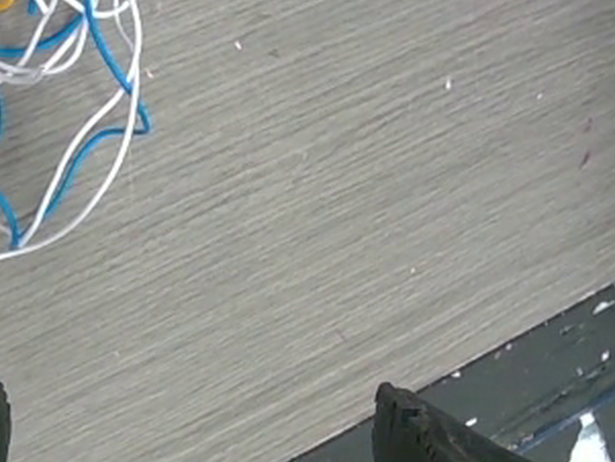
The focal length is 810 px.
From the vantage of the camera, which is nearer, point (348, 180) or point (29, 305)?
point (29, 305)

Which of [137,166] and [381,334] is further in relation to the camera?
[381,334]

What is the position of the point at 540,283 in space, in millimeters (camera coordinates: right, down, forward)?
(108, 25, 391)

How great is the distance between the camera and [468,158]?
0.35 meters

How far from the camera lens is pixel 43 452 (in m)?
0.29

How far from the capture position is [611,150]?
39.3 cm

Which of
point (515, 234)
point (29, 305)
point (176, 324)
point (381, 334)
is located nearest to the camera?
point (29, 305)

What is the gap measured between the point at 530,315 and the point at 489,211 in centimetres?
6.2

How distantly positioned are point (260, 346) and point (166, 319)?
4.3 cm

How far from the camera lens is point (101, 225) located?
279 millimetres

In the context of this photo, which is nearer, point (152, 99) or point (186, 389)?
point (152, 99)

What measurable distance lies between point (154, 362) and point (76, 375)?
30mm

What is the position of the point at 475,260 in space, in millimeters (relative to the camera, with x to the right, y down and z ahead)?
(73, 14, 368)

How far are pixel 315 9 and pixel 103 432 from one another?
17.7cm

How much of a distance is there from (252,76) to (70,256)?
9.2cm

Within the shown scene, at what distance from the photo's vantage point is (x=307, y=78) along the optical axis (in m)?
0.31

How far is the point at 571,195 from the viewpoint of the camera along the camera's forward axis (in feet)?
1.27

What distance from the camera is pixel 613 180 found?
1.307ft

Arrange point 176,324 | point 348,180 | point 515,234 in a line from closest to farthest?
point 176,324
point 348,180
point 515,234

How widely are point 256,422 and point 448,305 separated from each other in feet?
0.33

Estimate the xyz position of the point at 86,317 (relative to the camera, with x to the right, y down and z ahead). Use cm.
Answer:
(-8.0, 3.1, 28.4)

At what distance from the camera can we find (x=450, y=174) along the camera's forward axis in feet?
1.15

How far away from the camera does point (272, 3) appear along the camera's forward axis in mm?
293
